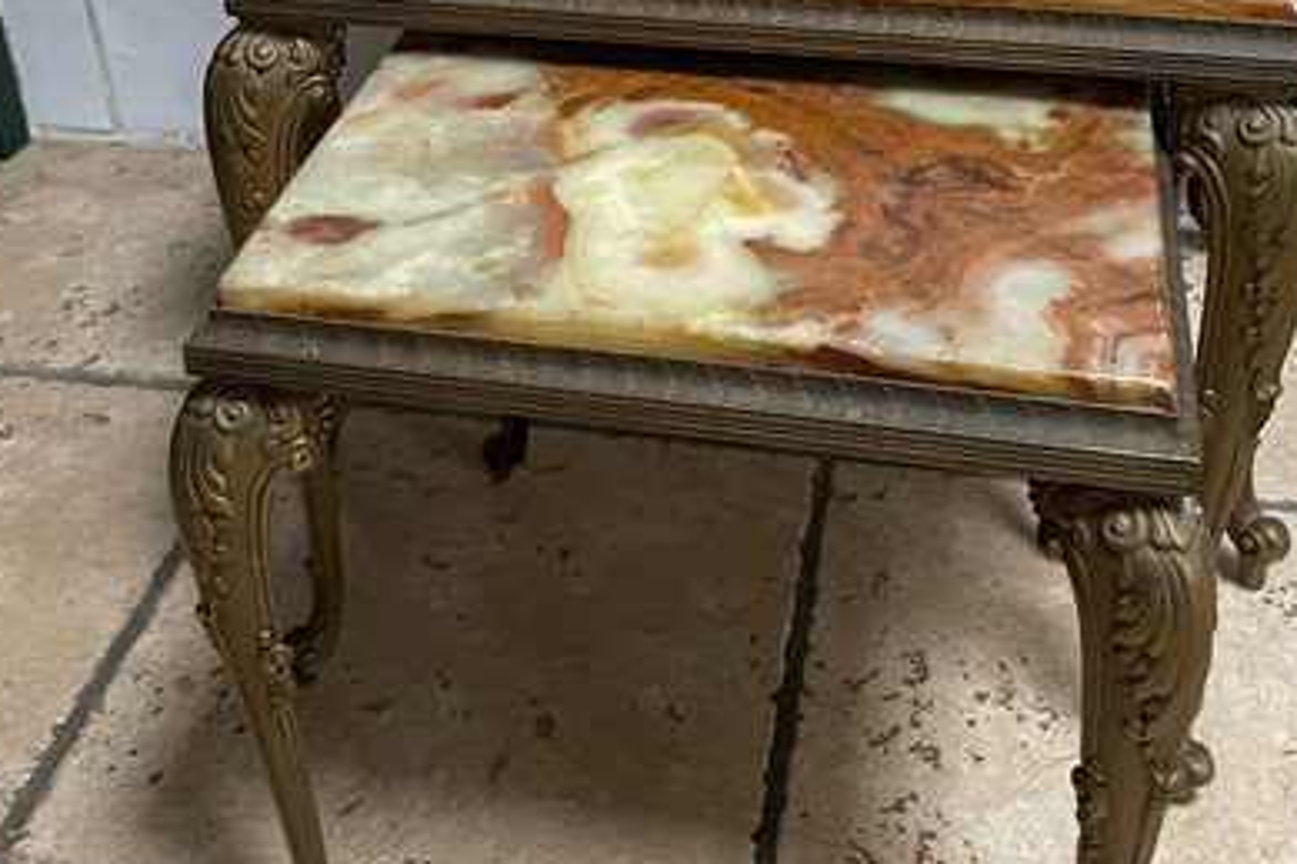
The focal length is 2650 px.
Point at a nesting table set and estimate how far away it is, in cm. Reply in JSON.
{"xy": [798, 91], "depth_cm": 107.6}
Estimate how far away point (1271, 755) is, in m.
1.214
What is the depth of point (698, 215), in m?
0.998
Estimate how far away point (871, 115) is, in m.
1.055
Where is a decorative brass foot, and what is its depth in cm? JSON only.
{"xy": [1125, 745], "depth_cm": 96.3}
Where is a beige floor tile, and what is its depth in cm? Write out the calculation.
Pixel: (491, 702)
Opposite edges: (31, 842), (785, 608)
Size in the image = √((785 − 31)² + (842 − 608)²) = 789 px
Real size ≈ 37.2 cm
Depth = focal length × real size / size in the image = 2650 × 37.2 / 789 = 124.9 cm
